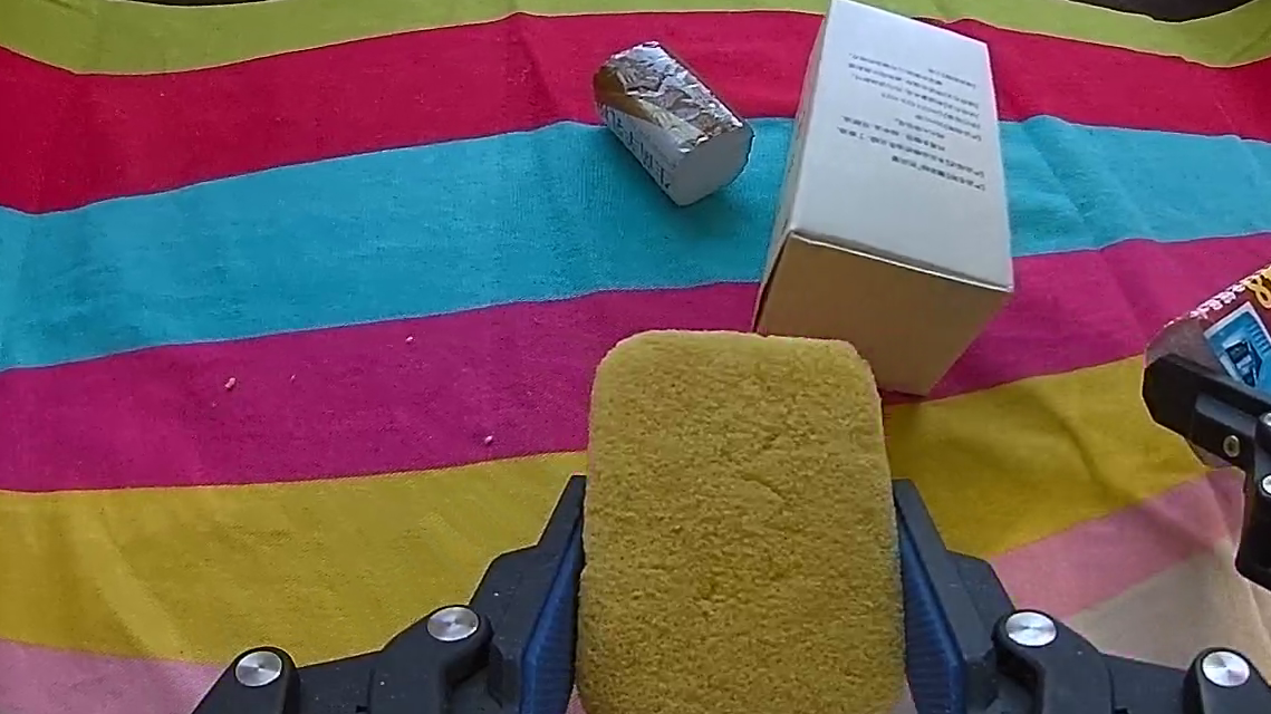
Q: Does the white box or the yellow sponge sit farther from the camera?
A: the white box
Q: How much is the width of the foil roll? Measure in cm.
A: 3 cm
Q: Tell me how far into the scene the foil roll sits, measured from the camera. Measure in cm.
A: 18 cm
